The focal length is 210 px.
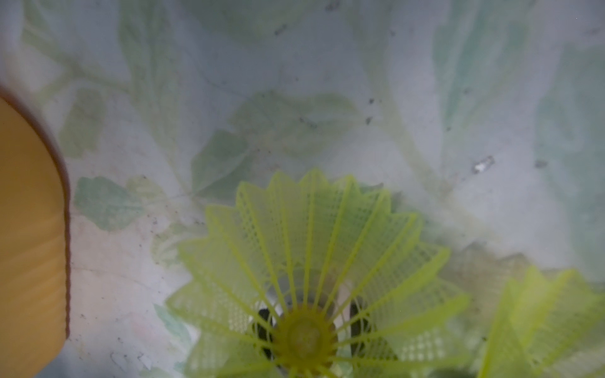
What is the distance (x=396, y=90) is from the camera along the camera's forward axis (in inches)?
2.53

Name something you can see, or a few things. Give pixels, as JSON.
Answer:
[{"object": "shuttlecock", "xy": [307, 249]}]

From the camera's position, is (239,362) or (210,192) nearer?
(239,362)

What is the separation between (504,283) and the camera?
75mm

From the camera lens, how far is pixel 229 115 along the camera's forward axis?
0.264ft

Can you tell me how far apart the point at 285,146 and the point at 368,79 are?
1.34 inches

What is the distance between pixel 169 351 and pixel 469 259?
0.630 ft

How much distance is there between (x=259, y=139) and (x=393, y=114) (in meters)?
0.047

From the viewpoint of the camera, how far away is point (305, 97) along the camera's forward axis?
0.072 metres

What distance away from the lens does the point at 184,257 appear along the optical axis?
0.108 metres

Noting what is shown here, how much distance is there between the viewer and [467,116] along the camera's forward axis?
62mm

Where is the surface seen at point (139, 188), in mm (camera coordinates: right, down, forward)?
(-82, -3, 105)

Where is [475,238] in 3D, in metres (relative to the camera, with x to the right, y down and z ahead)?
(0.058, 0.014, 0.073)

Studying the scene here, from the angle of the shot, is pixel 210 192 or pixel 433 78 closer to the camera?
pixel 433 78

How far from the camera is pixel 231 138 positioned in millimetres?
84

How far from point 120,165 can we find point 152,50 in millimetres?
55

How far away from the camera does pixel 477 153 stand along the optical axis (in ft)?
0.212
